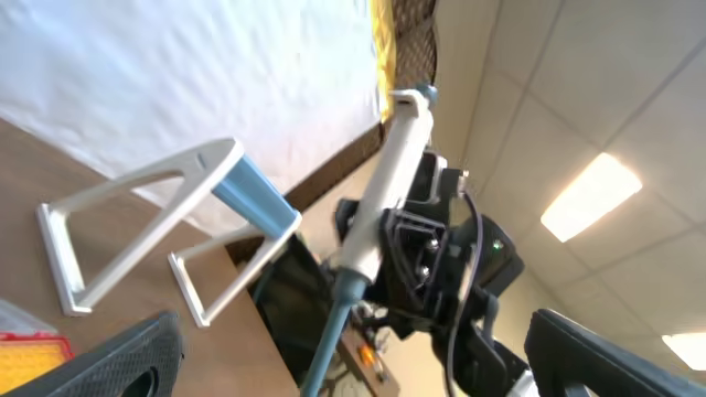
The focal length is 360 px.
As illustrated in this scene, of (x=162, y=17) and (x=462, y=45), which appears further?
(x=462, y=45)

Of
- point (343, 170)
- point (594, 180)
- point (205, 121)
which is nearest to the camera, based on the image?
point (205, 121)

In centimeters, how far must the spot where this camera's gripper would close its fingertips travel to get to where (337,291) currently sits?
10.0

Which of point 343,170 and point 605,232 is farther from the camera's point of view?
point 605,232

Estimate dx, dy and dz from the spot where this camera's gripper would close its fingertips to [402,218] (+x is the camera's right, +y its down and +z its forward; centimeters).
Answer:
(3.5, -2.4, 12.3)

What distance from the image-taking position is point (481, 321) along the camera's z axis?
1.026 ft

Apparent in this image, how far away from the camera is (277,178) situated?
1.102 meters

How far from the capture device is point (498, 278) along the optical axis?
31.7 cm

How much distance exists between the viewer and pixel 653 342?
336.3cm

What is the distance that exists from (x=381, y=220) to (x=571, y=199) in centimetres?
351.3

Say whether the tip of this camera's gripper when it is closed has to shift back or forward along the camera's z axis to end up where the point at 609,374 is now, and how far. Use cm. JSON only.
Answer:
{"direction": "back", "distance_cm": 3.1}

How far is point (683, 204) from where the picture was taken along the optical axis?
239.6 centimetres

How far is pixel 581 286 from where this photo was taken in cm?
373.7

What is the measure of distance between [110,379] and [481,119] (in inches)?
151.84

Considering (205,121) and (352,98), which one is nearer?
(205,121)

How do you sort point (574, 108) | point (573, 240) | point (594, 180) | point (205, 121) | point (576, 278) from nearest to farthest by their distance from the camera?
1. point (205, 121)
2. point (574, 108)
3. point (594, 180)
4. point (573, 240)
5. point (576, 278)

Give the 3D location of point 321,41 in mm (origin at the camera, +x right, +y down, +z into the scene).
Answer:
(-55, -369, 832)

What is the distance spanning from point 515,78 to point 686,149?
48.49 inches

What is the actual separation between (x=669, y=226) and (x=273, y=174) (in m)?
2.975

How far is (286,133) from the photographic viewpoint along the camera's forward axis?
38.73 inches

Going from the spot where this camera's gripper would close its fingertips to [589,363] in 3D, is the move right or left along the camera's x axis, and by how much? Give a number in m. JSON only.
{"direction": "right", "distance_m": 0.047}

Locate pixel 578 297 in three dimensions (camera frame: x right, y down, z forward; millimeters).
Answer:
(2552, 1065, 3881)

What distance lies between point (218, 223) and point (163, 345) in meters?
1.063

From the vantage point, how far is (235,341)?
0.784 metres

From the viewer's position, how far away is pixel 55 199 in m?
0.526

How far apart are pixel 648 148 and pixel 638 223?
69.4cm

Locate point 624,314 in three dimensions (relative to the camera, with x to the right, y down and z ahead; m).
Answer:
(2.737, 1.126, 3.467)
